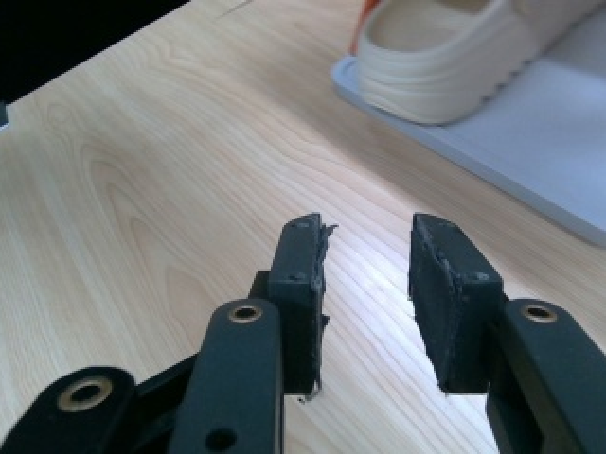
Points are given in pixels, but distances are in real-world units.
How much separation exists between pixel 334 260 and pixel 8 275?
22.9 cm

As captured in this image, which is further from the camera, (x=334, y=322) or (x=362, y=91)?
(x=362, y=91)

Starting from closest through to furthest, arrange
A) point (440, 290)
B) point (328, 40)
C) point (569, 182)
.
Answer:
point (440, 290)
point (569, 182)
point (328, 40)

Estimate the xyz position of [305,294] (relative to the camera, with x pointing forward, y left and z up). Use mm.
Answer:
(77, -1, -13)

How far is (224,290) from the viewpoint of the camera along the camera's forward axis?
24.2cm

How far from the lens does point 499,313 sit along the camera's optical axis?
2.85 inches

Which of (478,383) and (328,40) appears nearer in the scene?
(478,383)

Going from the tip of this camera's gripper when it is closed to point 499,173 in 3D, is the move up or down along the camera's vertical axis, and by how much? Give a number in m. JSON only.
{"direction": "up", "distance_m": 0.037}

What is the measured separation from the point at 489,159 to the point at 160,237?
21.4 centimetres

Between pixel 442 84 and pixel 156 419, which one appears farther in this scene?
pixel 442 84

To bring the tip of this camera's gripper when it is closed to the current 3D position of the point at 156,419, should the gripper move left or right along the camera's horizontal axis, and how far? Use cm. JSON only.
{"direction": "left", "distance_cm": 4.0}

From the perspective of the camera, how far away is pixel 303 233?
0.10 m

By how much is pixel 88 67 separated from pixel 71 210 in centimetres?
21.4

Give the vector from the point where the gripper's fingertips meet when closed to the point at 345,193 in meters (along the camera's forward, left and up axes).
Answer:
(0.148, -0.010, 0.027)

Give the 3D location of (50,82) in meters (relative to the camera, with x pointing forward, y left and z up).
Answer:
(0.455, 0.267, 0.154)

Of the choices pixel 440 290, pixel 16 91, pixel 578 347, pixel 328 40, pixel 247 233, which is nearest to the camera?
pixel 578 347

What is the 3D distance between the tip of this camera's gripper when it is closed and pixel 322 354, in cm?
10.9

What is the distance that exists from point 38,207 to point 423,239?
333 mm

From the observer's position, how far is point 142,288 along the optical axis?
0.26 meters

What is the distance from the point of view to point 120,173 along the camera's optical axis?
1.089 ft

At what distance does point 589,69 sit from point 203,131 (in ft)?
0.92

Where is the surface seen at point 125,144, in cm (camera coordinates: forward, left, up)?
(35.2, 14.6, 6.8)

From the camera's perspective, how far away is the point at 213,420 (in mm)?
51

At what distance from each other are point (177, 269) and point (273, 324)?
8.07 inches

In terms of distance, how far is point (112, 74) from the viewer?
42.9 cm

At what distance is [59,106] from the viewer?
41.7 cm

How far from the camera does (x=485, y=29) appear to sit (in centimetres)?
22.9
